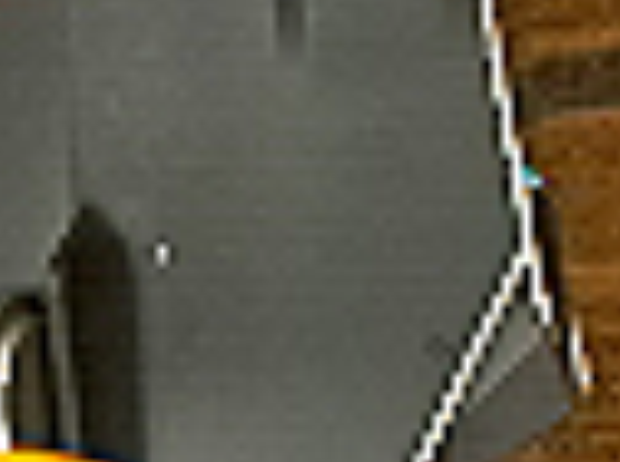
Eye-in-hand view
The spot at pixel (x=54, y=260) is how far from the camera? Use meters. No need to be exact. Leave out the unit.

0.44

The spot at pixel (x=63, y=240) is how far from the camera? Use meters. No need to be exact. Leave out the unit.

0.45

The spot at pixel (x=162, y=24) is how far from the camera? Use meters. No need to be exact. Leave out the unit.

0.50

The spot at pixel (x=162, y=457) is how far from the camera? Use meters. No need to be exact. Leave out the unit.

0.44

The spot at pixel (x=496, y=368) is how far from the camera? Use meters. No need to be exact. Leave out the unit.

0.43

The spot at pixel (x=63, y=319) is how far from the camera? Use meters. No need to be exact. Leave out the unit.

0.42

